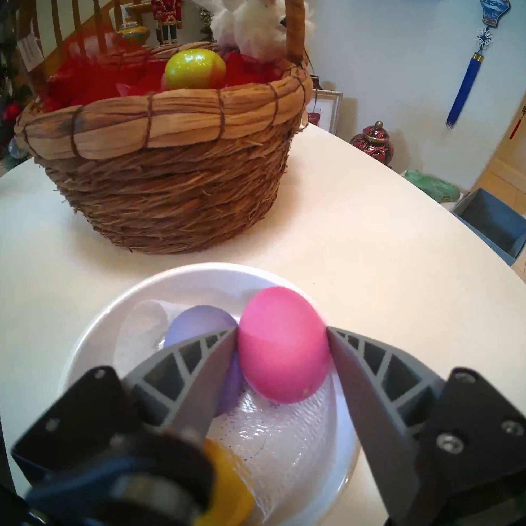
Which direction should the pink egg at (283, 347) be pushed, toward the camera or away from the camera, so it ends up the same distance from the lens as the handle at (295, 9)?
away from the camera
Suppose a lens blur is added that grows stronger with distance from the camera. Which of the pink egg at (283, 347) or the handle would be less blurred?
the pink egg
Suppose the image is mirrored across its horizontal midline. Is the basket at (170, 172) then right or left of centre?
left
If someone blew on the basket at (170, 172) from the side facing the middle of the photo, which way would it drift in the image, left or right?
left
